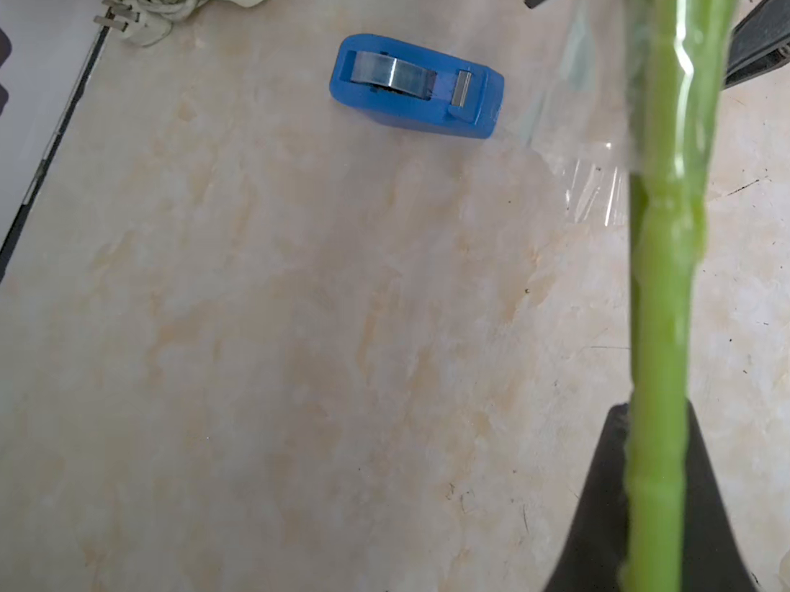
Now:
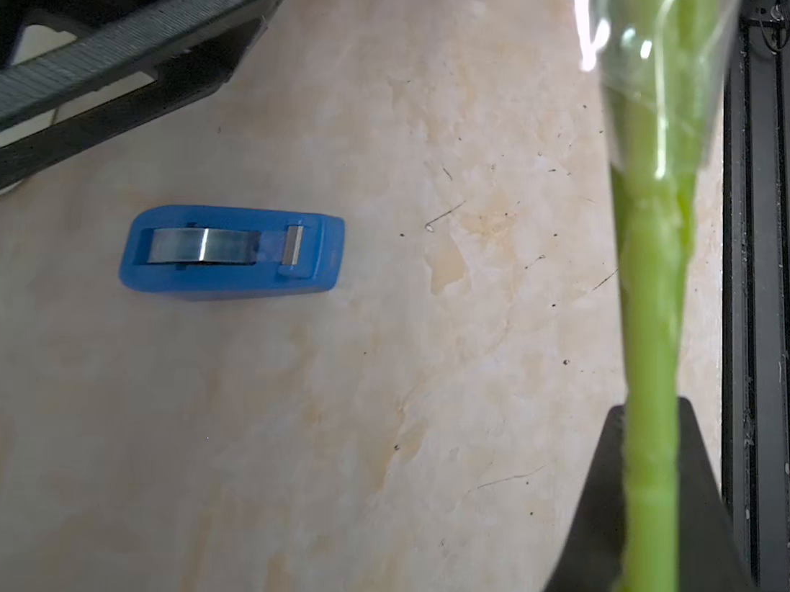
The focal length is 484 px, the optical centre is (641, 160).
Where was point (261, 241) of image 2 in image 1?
[436, 80]
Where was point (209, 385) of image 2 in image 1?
[387, 197]
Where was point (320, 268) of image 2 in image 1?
[481, 116]
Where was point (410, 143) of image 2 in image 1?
[571, 13]
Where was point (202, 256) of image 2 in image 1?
[390, 83]
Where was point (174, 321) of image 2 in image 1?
[366, 138]
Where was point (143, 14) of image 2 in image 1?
moved
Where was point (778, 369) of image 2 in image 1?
out of view
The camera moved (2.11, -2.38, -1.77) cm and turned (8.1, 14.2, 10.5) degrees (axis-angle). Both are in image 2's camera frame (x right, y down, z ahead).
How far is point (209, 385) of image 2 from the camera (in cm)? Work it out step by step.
Match in image 1: (387, 197)
Lens distortion: small, but non-square pixels can throw off triangulation
Depth by eye ≈ 34.0 cm
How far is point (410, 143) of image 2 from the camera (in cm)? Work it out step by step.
Match in image 1: (571, 13)
Lens distortion: small, but non-square pixels can throw off triangulation
Depth by eye ≈ 40.0 cm
